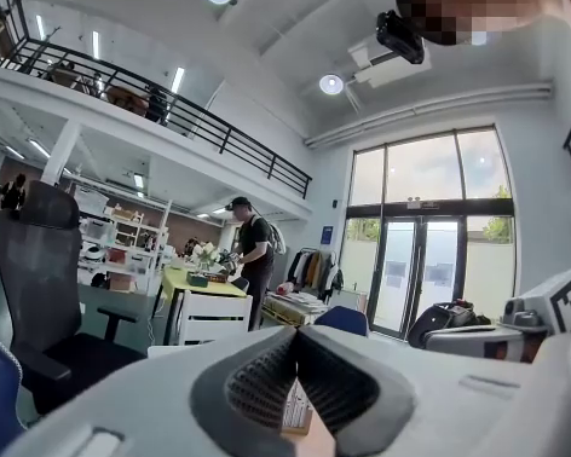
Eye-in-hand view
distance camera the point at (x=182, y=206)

6.943 metres.

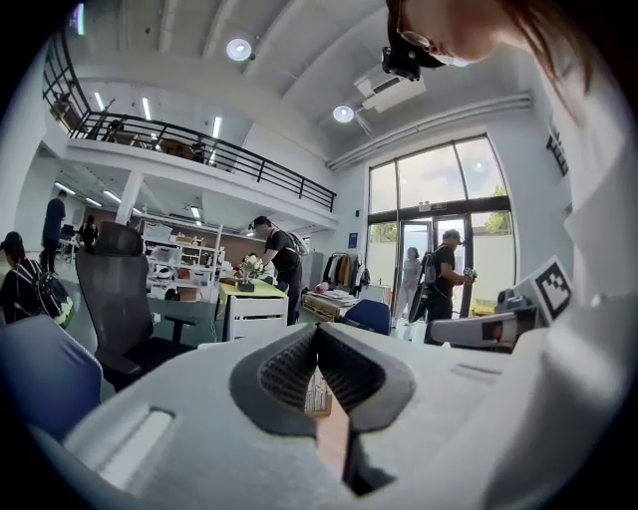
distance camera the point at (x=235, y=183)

2.863 metres.

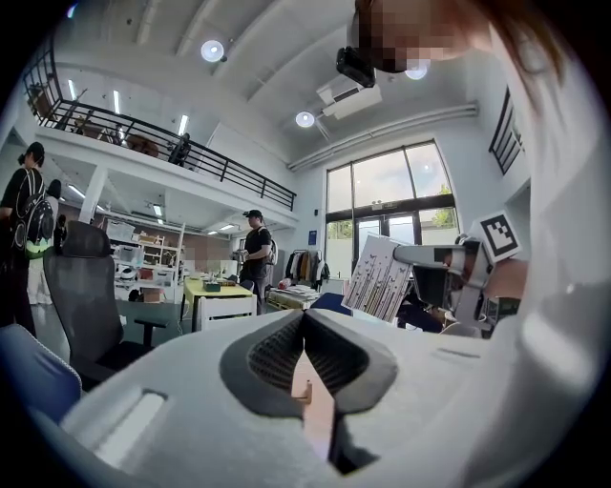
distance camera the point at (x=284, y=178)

5.007 metres.

